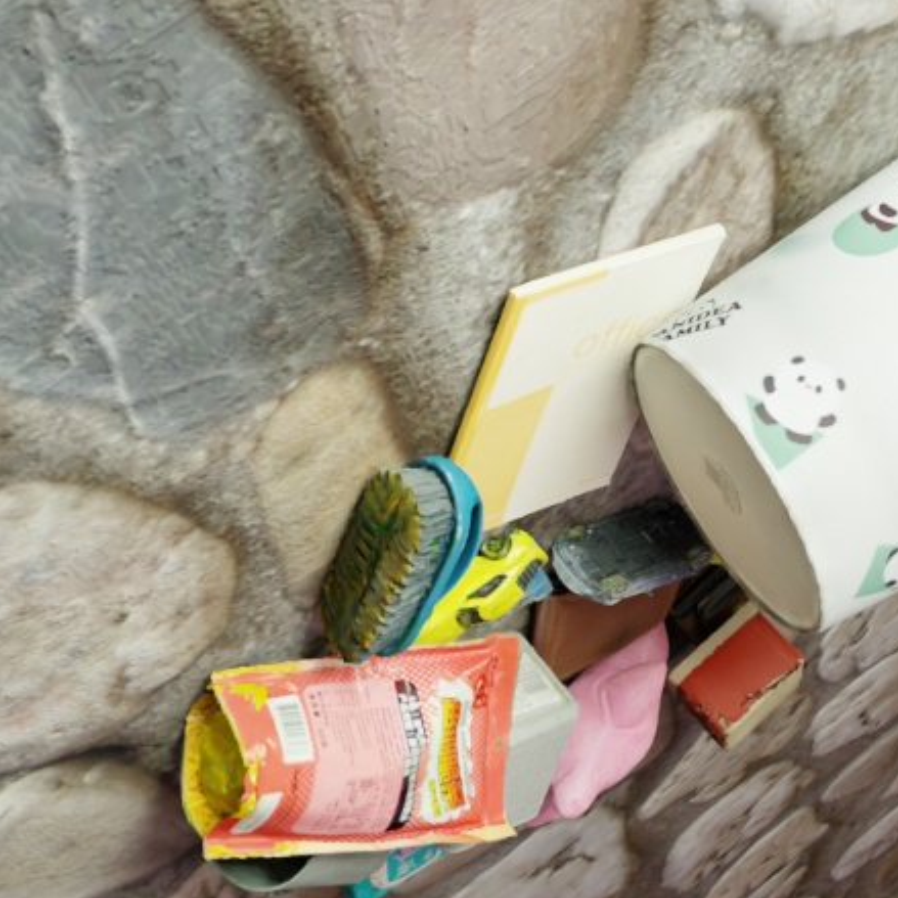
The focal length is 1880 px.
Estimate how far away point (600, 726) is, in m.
1.318
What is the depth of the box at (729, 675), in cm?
140.0
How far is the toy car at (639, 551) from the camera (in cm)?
119.9
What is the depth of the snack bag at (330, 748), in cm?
109.6
